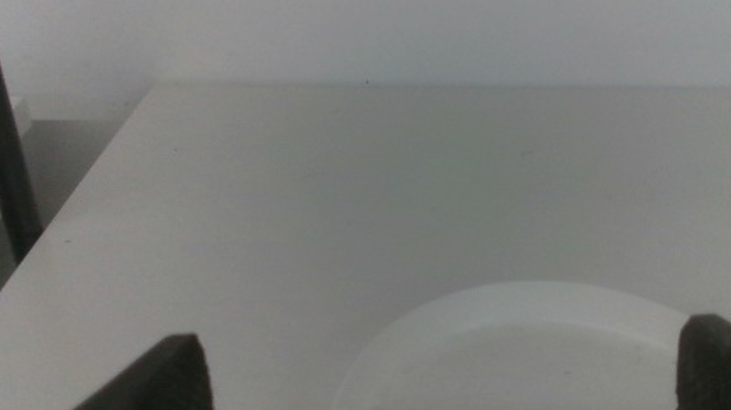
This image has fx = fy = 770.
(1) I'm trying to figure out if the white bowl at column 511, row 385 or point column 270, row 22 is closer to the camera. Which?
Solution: white bowl at column 511, row 385
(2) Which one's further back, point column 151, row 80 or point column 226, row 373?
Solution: point column 151, row 80
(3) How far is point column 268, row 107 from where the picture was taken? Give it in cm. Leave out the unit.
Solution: 60.7
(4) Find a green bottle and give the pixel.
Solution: not in this picture
